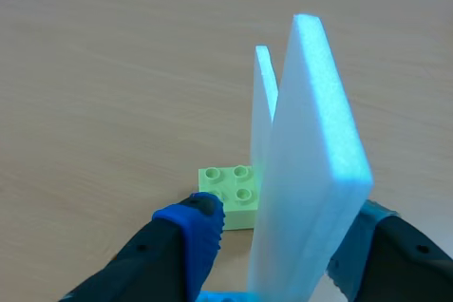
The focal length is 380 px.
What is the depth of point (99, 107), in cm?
25.9
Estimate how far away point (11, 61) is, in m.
0.282
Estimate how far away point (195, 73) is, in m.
0.289
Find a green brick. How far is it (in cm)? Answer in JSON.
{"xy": [233, 183], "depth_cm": 21.4}
